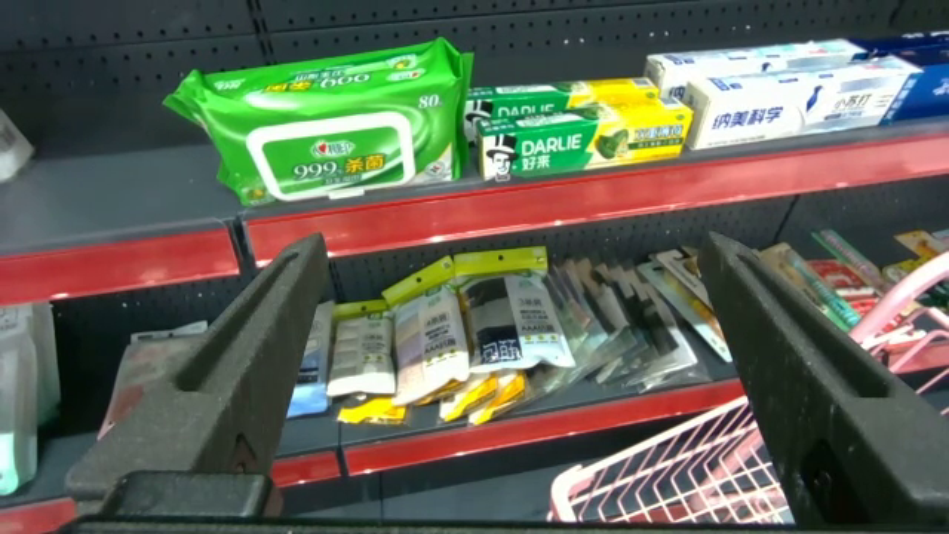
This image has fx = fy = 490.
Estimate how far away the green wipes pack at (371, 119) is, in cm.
35.9
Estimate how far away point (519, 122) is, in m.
0.421
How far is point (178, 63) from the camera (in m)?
0.569
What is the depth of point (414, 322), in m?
0.837
